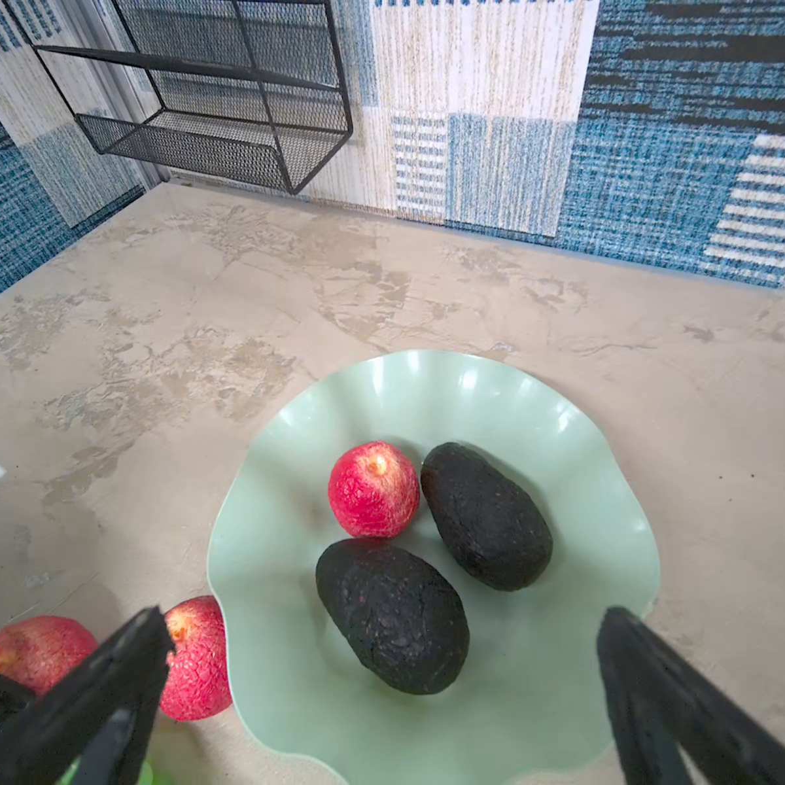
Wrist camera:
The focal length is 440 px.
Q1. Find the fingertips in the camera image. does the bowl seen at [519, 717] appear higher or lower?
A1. lower

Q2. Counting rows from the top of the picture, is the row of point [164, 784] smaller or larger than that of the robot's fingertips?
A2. larger

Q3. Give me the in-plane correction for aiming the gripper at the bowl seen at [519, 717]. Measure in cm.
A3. 6.0 centimeters right, 11.9 centimeters down

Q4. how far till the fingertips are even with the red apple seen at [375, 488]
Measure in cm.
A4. 14.2 centimeters

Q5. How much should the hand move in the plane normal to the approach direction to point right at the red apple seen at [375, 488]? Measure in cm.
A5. 0.2 centimeters left, 7.7 centimeters down

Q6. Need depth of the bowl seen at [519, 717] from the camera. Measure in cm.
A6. 19.1 centimeters

